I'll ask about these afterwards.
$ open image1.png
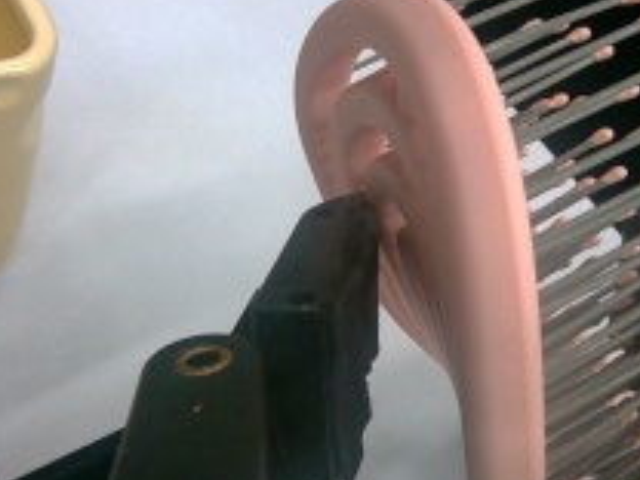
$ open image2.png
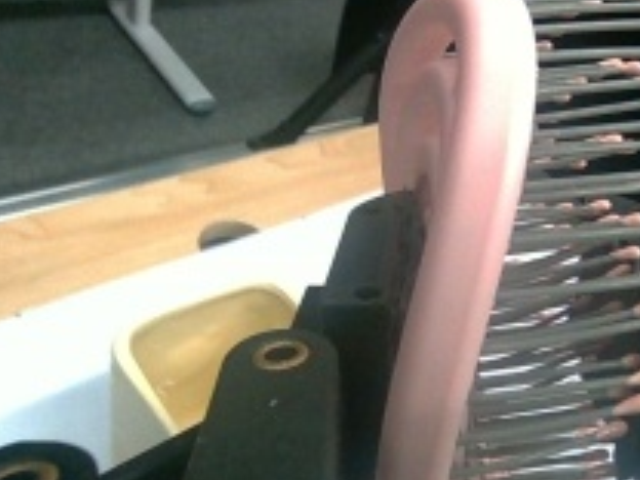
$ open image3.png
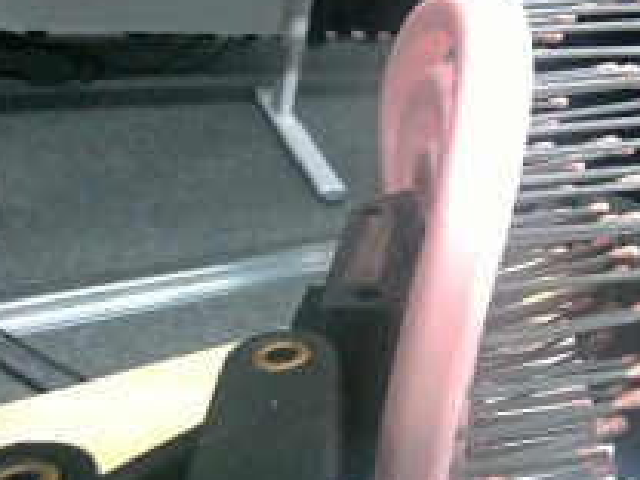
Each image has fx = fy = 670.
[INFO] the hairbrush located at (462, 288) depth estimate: 7 cm
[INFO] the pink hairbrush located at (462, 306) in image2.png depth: 6 cm
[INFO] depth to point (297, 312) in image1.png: 8 cm
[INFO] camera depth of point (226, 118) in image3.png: 185 cm
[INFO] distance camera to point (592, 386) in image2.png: 7 cm
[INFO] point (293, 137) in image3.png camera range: 176 cm
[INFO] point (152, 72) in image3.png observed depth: 196 cm
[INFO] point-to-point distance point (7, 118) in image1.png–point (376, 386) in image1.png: 18 cm
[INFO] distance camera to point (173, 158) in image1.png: 32 cm
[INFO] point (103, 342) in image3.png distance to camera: 124 cm
